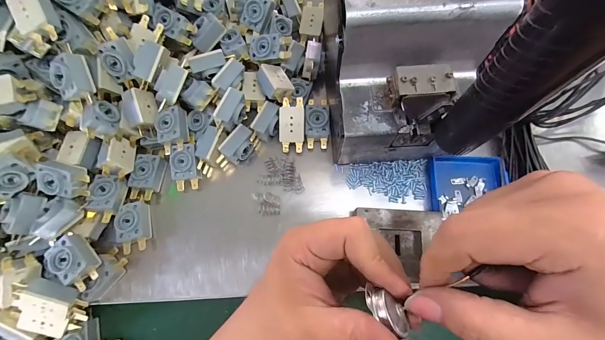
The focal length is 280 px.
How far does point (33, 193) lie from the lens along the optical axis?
26.8cm

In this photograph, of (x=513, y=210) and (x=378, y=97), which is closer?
(x=513, y=210)

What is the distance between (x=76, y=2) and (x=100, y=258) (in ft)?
0.805

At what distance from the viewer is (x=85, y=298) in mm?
259

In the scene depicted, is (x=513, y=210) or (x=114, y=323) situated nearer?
(x=513, y=210)

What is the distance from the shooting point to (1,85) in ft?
0.816

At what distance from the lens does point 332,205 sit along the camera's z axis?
30.0cm

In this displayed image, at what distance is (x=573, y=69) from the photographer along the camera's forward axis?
4.86 inches

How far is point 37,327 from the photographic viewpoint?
0.830ft

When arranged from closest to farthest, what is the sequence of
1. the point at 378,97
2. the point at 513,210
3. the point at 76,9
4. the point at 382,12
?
the point at 513,210, the point at 382,12, the point at 378,97, the point at 76,9

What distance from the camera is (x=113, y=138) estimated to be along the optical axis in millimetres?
284

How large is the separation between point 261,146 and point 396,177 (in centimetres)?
15.2

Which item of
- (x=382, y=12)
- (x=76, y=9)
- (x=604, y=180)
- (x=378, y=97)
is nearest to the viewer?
(x=382, y=12)

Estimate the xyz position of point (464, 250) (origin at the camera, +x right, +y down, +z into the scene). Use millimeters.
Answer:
(67, 33, 118)

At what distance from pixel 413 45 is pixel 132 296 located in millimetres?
345

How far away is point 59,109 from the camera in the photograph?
27.1 centimetres

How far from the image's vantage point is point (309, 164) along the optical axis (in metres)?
0.315

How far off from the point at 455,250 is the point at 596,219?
0.152 ft

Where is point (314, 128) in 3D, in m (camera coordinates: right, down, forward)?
(0.013, -0.046, 0.308)

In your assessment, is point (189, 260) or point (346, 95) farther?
point (189, 260)

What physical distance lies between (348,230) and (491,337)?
0.074 metres

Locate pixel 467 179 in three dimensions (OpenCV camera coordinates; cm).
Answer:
(17.1, 0.9, 29.5)

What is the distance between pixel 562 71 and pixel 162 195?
0.335 m
